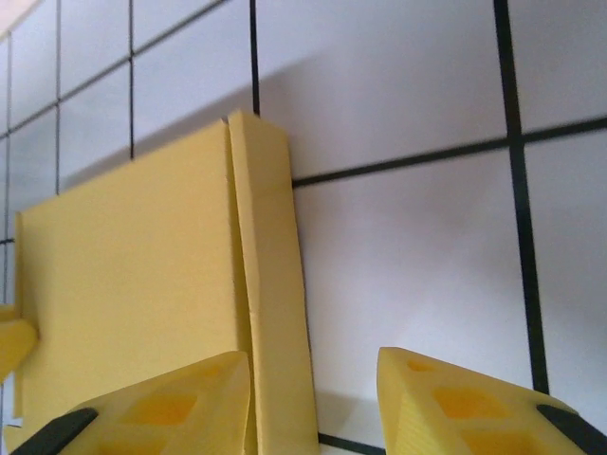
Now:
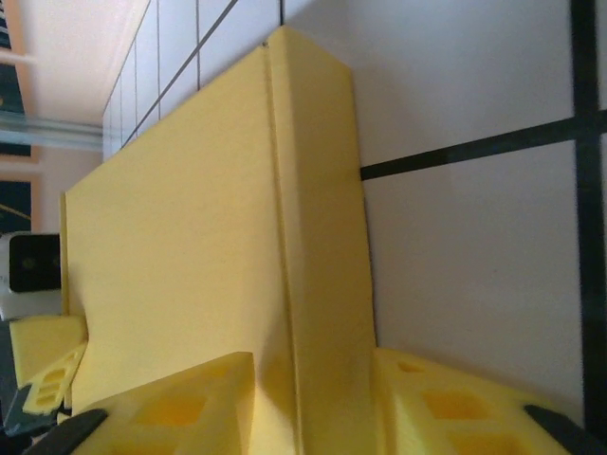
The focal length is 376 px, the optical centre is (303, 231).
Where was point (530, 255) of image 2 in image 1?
[485, 219]
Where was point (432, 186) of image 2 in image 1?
[410, 179]
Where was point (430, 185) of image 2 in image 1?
[407, 178]
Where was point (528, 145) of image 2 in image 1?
[479, 151]
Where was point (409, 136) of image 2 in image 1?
[388, 144]
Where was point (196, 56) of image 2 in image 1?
[128, 66]
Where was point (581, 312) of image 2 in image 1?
[519, 250]
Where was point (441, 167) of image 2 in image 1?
[416, 166]
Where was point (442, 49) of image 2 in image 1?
[414, 86]
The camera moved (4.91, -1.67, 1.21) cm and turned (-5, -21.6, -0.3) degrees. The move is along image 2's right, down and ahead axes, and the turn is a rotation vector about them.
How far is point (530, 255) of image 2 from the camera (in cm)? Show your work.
Match in image 1: (485, 219)
Lens distortion: small
Corrected for the turn = (485, 219) rotated by (5, 21.6, 0.3) degrees = (715, 178)
Parallax in x = 715 - 530 = 185 px
Pixels from centre = 715 - 303 = 412 px
Depth = (focal length * move right - pixels from centre * move ahead) / parallax = (376 * 4.91 - 412 * 1.21) / 185 = (1846.16 - 498.52) / 185 = 1347.64 / 185 = 7.3 cm
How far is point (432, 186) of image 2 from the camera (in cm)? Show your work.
Match in image 1: (410, 179)
Lens distortion: small
Corrected for the turn = (410, 179) rotated by (5, 21.6, 0.3) degrees = (596, 131)
Parallax in x = 596 - 432 = 164 px
Pixels from centre = 596 - 303 = 293 px
Depth = (focal length * move right - pixels from centre * move ahead) / parallax = (376 * 4.91 - 293 * 1.21) / 164 = (1846.16 - 354.53) / 164 = 1491.63 / 164 = 9.1 cm
